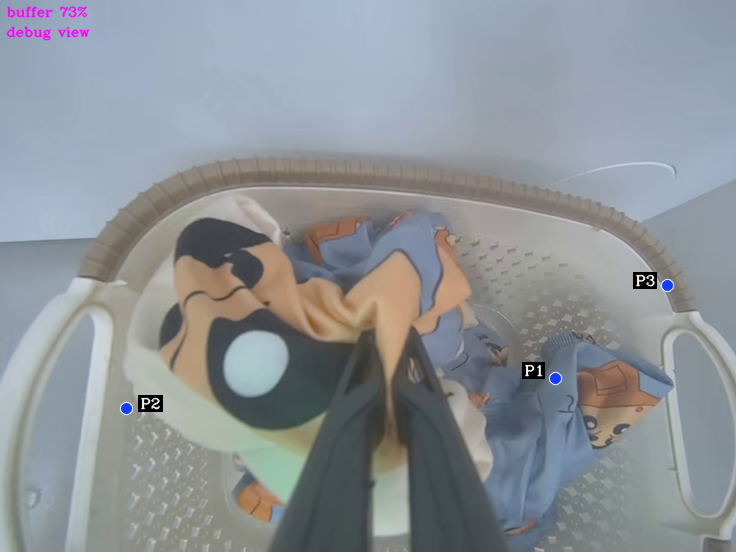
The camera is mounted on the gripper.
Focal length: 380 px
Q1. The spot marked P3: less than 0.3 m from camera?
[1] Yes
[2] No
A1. 1

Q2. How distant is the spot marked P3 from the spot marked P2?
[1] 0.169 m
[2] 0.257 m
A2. 2

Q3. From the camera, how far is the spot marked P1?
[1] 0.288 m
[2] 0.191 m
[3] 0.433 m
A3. 2

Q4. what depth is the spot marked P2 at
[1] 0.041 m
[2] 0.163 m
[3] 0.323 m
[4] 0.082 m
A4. 2

